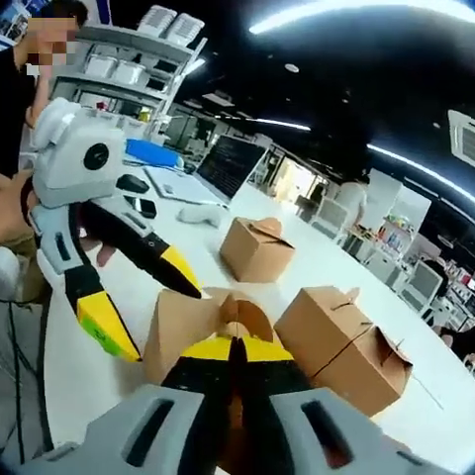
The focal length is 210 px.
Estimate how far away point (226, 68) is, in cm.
305.8
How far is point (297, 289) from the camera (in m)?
0.428
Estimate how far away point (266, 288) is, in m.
0.380
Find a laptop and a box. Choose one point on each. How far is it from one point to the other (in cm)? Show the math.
Laptop: pixel (232, 158), depth: about 77.1 cm
Box: pixel (256, 254), depth: about 34.1 cm
Offset in the image plane: about 34.2 cm
Depth offset = 77.1 - 34.1 = 43.0 cm
Straight-line distance = sqrt(offset in the image plane^2 + depth offset^2) = sqrt(34.2^2 + 43.0^2) = 54.9 cm
